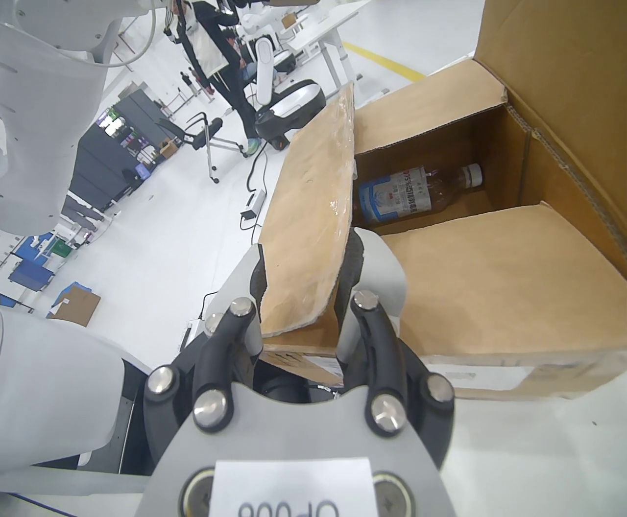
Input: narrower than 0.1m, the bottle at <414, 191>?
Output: yep
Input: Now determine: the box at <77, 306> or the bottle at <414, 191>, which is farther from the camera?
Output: the box
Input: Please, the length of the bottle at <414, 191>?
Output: 0.16m
